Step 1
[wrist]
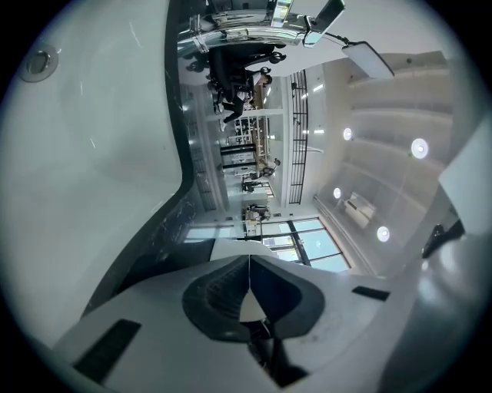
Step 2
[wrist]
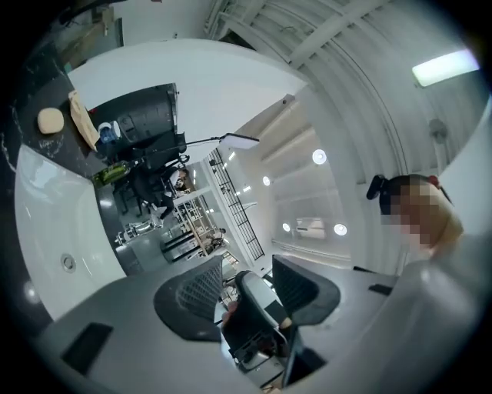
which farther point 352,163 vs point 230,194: Point 230,194
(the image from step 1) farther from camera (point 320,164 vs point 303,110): Point 320,164
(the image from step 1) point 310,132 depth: 5.1 m
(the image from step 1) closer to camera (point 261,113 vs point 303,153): Point 261,113
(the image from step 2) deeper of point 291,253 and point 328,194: Point 291,253
